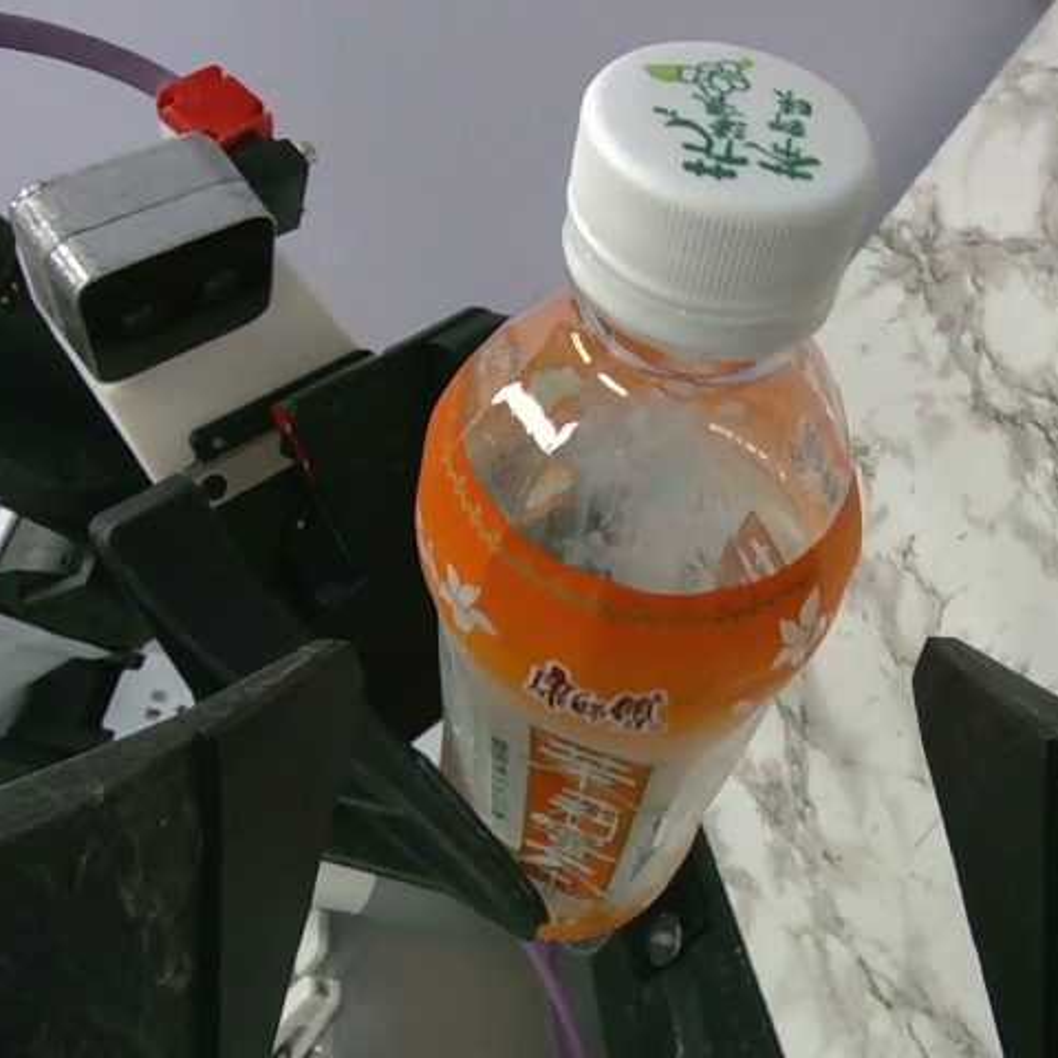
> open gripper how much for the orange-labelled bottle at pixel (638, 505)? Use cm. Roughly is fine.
6 centimetres, roughly.
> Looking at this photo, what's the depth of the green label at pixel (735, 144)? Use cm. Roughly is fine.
The depth is 9 centimetres.
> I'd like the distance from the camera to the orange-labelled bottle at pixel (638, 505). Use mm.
Roughly 111 millimetres.
